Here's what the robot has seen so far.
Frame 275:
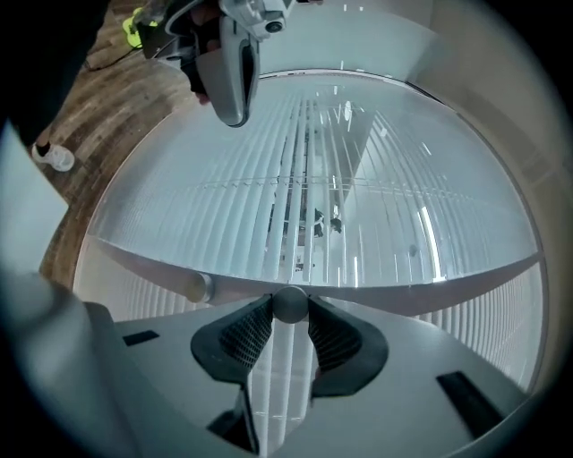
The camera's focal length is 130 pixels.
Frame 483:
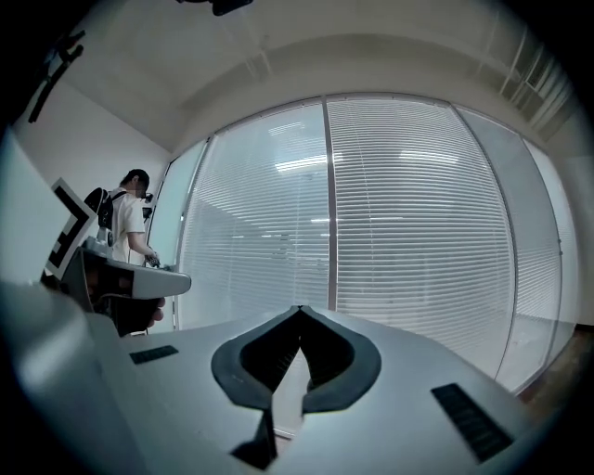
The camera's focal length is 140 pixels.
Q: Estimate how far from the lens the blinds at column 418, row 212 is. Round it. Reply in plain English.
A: 51 centimeters or so.
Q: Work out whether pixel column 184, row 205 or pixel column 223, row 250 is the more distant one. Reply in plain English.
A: Pixel column 184, row 205, by depth.
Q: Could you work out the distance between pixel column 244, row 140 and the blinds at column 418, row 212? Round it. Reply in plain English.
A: Roughly 126 centimeters in a straight line.
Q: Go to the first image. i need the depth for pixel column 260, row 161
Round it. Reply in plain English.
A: Roughly 25 centimeters.
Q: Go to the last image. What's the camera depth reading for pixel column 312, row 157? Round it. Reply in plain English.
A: Close to 73 centimeters.
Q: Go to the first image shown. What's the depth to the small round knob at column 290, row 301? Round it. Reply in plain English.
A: 11 centimeters.
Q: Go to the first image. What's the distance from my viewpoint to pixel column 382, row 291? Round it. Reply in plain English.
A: About 12 centimeters.
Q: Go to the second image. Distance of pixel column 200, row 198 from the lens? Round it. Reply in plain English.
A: Close to 97 centimeters.
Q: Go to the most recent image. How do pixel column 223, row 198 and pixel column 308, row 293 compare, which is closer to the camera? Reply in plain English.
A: The closer one is pixel column 308, row 293.
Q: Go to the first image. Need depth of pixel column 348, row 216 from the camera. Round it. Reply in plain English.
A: It's about 18 centimeters away.
